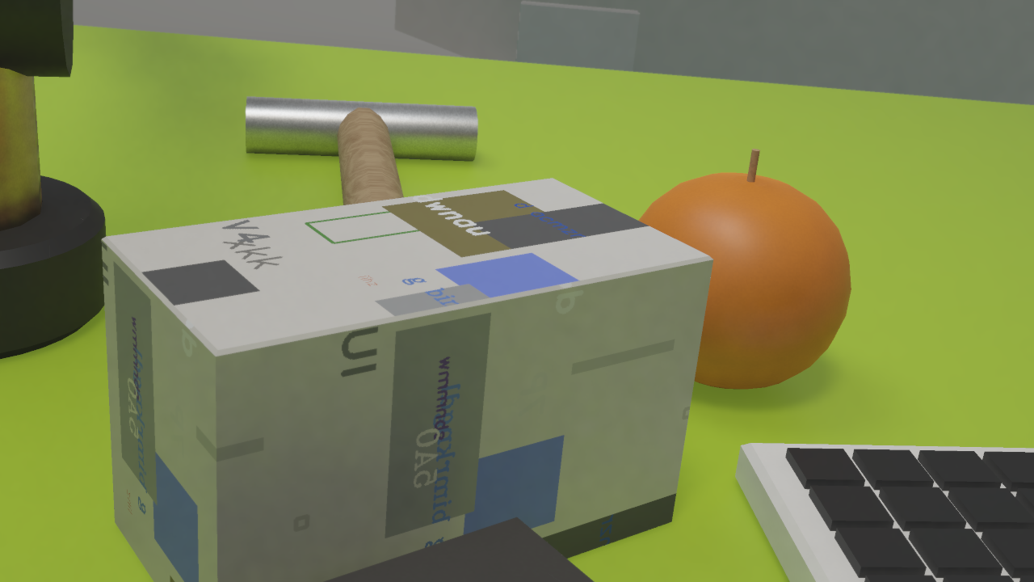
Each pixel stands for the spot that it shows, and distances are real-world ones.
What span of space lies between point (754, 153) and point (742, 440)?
89mm

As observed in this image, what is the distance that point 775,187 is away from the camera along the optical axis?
0.38 m

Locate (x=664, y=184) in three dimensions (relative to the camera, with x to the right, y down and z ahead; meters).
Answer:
(0.072, -0.052, 0.602)

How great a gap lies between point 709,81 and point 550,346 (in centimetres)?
59.0

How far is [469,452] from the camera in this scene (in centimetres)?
27.1

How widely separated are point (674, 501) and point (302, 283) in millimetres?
121

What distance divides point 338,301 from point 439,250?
0.126 feet

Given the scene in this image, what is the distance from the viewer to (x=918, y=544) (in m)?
0.29

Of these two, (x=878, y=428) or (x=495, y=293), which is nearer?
(x=495, y=293)

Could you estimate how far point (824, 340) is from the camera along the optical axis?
37.8cm

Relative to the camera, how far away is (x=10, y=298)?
1.204ft

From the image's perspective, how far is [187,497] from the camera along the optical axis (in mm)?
251

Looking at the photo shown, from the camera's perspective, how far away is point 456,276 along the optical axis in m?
0.27

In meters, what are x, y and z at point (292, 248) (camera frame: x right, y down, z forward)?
(-0.050, -0.010, 0.275)

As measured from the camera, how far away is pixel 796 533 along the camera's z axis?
30.0 cm

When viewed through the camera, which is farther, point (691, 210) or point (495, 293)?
point (691, 210)

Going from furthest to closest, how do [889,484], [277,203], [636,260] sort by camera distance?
[277,203]
[889,484]
[636,260]

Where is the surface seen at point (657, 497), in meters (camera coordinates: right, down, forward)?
(0.036, 0.053, 0.316)

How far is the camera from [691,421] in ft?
1.24

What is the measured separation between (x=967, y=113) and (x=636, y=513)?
587 millimetres

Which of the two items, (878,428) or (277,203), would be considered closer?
(878,428)

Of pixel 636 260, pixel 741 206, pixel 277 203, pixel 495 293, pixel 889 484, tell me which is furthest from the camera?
pixel 277 203

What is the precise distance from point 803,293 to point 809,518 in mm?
82
